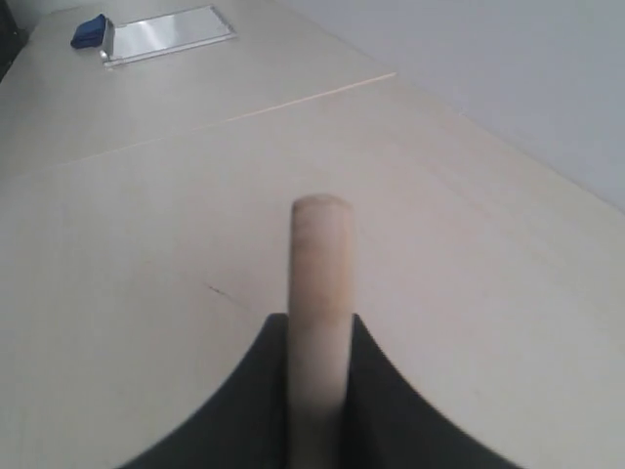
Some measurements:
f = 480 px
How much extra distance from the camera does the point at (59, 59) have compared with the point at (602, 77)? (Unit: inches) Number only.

29.7

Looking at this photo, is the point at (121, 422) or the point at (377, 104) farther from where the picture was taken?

point at (377, 104)

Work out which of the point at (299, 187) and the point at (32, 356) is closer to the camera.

point at (32, 356)

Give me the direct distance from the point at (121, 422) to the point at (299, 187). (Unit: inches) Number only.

11.6

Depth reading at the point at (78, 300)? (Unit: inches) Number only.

17.3

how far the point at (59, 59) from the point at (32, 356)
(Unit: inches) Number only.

38.4

